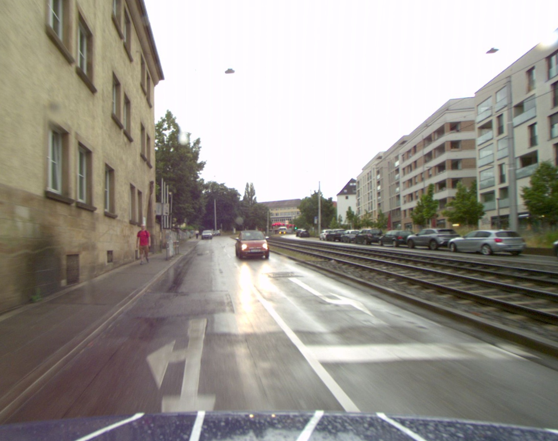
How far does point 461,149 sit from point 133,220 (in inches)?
2250

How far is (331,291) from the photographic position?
29.0ft

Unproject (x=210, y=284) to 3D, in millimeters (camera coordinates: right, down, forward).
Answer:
(-2168, 1969, 10473)

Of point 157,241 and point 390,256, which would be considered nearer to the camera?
point 390,256

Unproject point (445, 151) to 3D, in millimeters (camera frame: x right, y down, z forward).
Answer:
(24280, -10440, 61567)

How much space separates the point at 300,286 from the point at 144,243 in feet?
27.1

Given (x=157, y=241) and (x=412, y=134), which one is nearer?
(x=157, y=241)

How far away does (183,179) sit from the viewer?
3712 cm

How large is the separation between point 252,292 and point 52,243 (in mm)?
4922

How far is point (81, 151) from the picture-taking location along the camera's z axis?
9.46 m

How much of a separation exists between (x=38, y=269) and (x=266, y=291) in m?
5.31

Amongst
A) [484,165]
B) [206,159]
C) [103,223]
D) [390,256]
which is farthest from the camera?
[484,165]

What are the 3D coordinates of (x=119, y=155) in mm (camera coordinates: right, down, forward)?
(-6466, -2635, 13088)

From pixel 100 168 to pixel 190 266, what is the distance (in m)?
6.49

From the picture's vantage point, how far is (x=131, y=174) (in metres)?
15.3

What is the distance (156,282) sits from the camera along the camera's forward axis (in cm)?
1051

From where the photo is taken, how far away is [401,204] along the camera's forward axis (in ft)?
280

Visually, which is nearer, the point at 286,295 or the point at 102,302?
the point at 102,302

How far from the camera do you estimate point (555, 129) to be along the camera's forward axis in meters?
39.5

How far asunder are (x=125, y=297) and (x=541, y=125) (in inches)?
1776

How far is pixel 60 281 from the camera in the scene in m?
7.51

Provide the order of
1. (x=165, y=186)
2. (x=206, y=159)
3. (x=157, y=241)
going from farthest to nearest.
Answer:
(x=206, y=159), (x=165, y=186), (x=157, y=241)

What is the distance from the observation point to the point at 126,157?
14216mm
